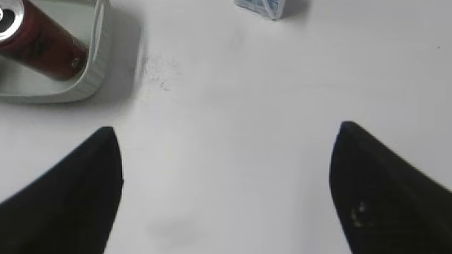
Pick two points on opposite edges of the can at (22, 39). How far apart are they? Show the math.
Real size ≈ 5.2 cm
Opposite edges: (13, 59), (38, 9)
Apparent size = √((38 - 13)² + (59 - 9)²) = 56 px
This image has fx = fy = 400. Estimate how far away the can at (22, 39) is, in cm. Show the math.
Depth = focal length × real size / apparent size = 400 × 5.2 / 56 = 37.1 cm
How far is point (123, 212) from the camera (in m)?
0.45
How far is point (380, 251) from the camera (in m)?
0.09
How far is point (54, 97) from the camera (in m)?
0.41
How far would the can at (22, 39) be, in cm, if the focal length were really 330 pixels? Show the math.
Depth = focal length × real size / apparent size = 330 × 5.2 / 56 = 30.6 cm
